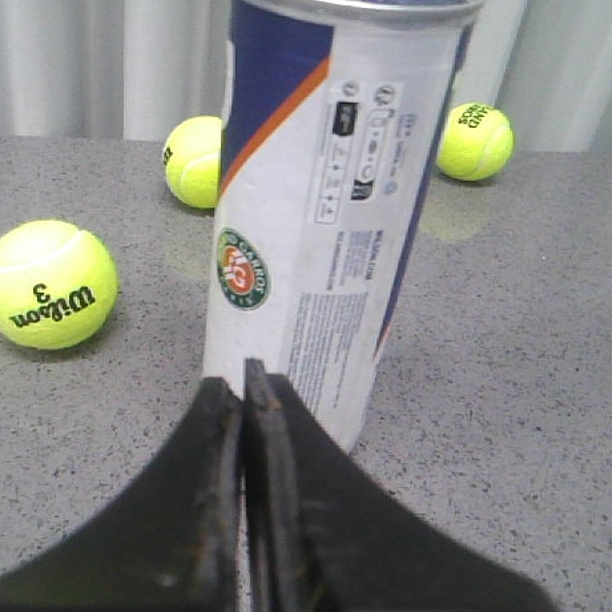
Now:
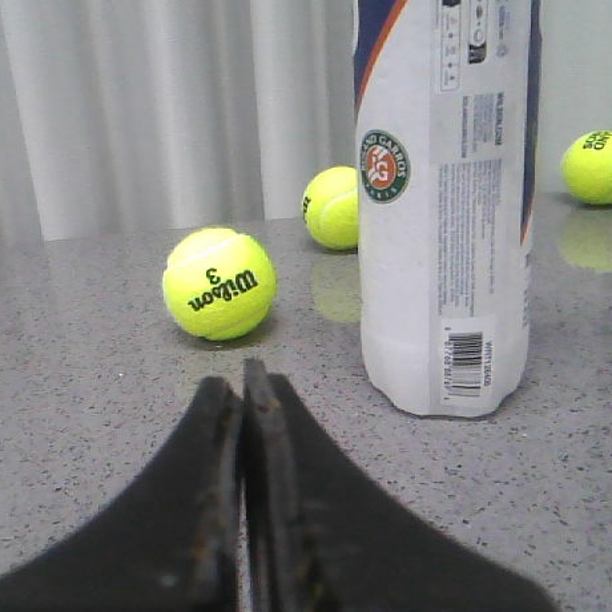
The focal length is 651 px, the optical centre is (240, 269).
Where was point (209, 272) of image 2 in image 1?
[37, 288]
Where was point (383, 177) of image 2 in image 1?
[239, 283]
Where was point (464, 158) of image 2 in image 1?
[330, 291]
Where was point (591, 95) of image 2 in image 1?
[479, 54]
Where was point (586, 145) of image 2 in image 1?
[461, 120]
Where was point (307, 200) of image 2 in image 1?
[169, 151]
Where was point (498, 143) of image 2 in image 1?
[368, 277]
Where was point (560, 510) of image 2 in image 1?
out of view
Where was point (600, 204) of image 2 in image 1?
[464, 180]
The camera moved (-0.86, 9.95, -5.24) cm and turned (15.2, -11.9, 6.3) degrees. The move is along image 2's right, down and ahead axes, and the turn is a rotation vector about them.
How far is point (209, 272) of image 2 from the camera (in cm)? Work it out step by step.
Same point in image 1: (37, 288)
Lens distortion: small
Corrected for the turn = (37, 288) rotated by (-15.2, 11.9, -6.3) degrees = (186, 477)
Disparity in y = 477 − 272 = 205 px
Pixels from centre = 477 − 269 = 208 px
Depth = (focal length × move down − pixels from centre × move ahead) ÷ disparity = (651 × 9.95 − 208 × (-5.24)) ÷ 205 = (6477.45 − (-1089.92)) ÷ 205 = 7567.37 ÷ 205 = 36.9 cm
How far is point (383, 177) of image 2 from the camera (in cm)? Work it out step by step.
Same point in image 1: (239, 283)
Lens distortion: small
Corrected for the turn = (239, 283) rotated by (-15.2, 11.9, -6.3) degrees = (391, 456)
Disparity in y = 456 − 177 = 279 px
Pixels from centre = 456 − 269 = 187 px
Depth = (focal length × move down − pixels from centre × move ahead) ÷ disparity = (651 × 9.95 − 187 × (-5.24)) ÷ 279 = (6477.45 − (-979.88)) ÷ 279 = 7457.33 ÷ 279 = 26.7 cm
